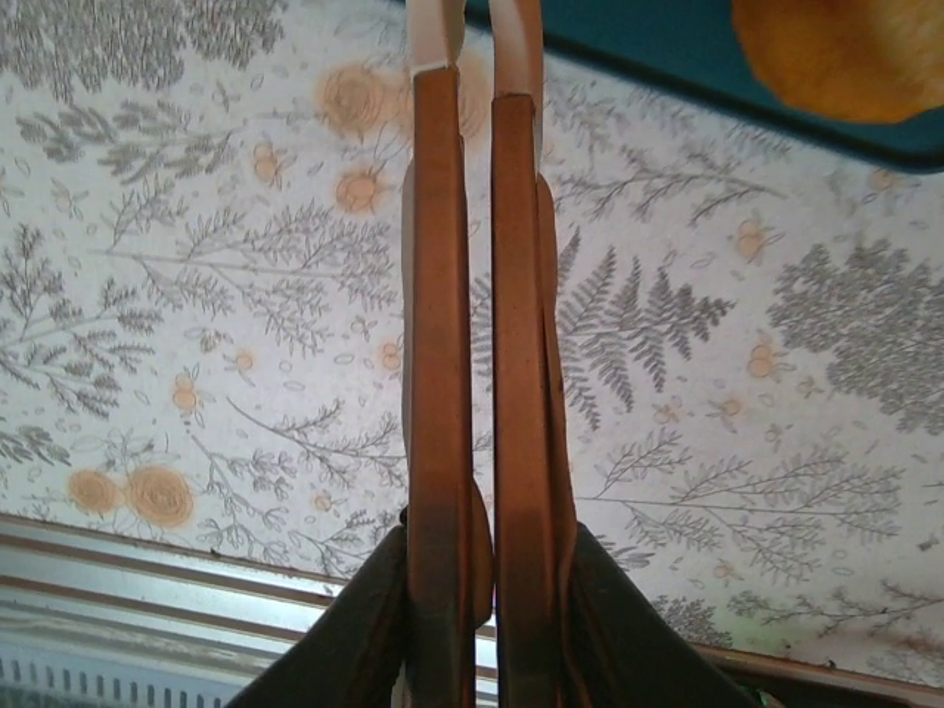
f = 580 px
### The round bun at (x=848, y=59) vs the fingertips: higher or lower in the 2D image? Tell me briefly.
In the 2D image, the round bun at (x=848, y=59) appears higher than the fingertips.

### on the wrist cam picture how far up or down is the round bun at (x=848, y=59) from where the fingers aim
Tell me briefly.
7.5 cm up in the tool frame.

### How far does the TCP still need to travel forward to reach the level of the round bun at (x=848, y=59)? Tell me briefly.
14.0 cm along the approach axis.

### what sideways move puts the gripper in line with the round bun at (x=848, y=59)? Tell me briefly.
Just about 12.0 cm right.

